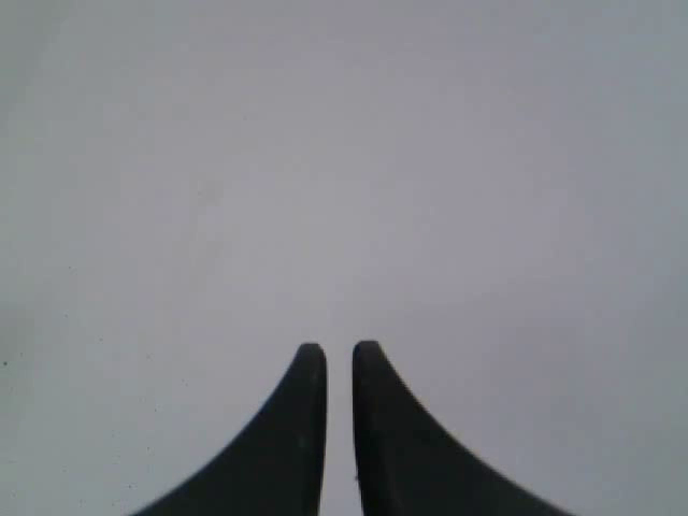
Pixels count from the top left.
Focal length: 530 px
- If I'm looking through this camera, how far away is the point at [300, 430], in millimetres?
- 81 millimetres
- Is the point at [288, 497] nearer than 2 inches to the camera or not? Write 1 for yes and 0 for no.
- 0
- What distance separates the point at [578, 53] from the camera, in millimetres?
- 448 millimetres
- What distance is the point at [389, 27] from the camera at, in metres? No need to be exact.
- 0.48 metres
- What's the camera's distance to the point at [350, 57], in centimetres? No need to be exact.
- 48 centimetres
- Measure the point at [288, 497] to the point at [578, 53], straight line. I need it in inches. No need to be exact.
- 19 inches
